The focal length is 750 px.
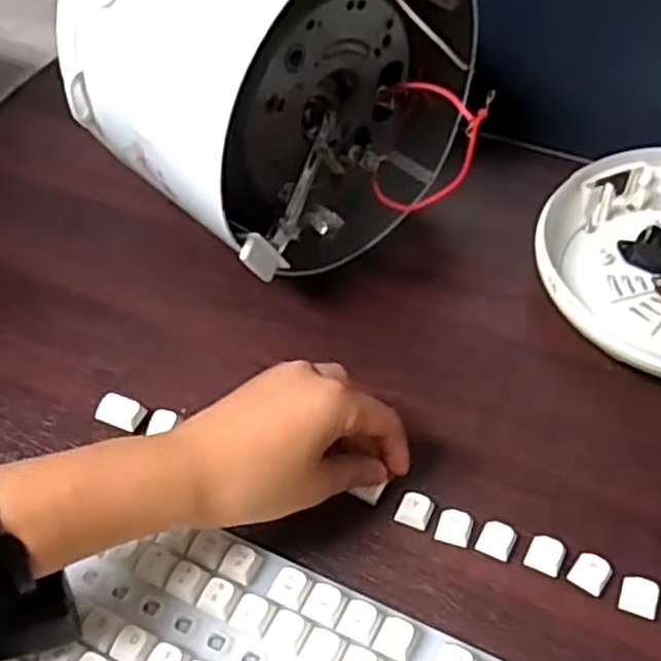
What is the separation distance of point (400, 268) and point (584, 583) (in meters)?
0.250

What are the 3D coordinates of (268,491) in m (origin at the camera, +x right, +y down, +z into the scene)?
(-0.028, 0.072, 0.329)

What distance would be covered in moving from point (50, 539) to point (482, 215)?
15.76 inches

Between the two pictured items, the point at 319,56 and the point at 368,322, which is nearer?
the point at 319,56

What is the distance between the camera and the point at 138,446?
0.316m

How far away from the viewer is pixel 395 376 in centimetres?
47.0

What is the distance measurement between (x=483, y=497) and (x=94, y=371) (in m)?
0.259

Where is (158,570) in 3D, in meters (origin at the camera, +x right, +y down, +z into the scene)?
(-0.086, 0.119, 0.362)

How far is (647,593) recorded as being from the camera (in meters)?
0.359

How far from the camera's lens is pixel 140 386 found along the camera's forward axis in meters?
0.472

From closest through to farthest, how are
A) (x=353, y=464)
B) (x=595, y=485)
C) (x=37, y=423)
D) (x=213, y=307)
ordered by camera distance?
(x=353, y=464)
(x=595, y=485)
(x=37, y=423)
(x=213, y=307)

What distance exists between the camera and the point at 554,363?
475 mm

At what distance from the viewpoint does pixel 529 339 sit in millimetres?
487

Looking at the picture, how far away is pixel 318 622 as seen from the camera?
0.341 m

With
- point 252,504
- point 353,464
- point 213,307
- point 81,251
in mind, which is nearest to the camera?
point 252,504

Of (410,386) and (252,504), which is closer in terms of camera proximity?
(252,504)

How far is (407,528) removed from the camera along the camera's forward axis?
1.295ft

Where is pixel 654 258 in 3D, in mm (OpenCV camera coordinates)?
(215, -46, 506)

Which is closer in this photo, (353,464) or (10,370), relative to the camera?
(353,464)

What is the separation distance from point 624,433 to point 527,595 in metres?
0.125

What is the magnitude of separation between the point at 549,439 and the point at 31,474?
0.940ft

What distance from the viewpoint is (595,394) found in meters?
0.457

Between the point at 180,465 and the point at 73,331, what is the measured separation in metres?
0.235
